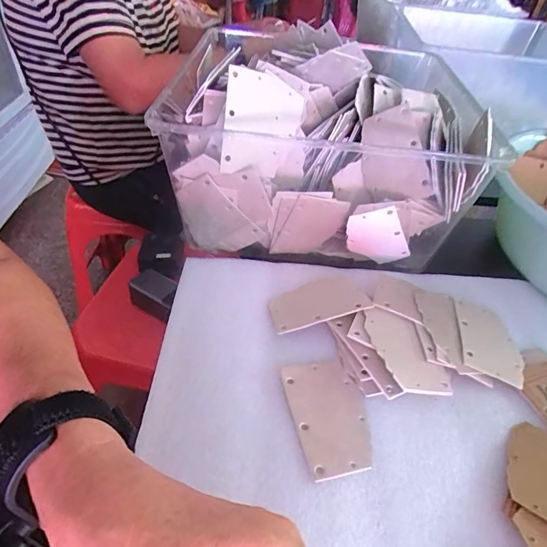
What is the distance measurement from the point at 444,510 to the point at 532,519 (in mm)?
50

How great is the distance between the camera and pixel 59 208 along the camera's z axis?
1820 mm

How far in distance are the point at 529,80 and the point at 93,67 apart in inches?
28.50

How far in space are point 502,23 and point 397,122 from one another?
704 millimetres

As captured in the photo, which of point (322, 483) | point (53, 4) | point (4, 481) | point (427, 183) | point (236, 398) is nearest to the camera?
point (4, 481)

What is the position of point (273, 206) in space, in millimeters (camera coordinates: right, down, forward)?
(0, -61, 375)

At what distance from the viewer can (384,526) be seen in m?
0.250

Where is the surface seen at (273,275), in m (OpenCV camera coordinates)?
(0.000, 0.002, 0.403)

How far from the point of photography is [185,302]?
371 mm

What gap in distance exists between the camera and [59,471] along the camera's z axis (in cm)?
16.2

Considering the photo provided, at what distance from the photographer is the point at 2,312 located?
9.82 inches

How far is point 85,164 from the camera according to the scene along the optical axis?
863 millimetres

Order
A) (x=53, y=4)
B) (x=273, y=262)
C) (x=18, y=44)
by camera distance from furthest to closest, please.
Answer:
1. (x=18, y=44)
2. (x=53, y=4)
3. (x=273, y=262)

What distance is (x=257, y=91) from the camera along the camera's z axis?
35.8 cm

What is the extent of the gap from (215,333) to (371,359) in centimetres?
13.0

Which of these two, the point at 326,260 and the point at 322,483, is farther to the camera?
the point at 326,260

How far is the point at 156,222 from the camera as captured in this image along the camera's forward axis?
0.938m

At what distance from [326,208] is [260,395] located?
177 millimetres

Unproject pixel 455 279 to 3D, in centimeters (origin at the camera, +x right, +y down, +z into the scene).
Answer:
(18.8, 0.6, 42.3)

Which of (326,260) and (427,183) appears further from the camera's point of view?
(326,260)

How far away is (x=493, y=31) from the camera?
872mm

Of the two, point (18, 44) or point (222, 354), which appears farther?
point (18, 44)

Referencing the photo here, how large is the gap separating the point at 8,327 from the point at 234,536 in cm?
18.3
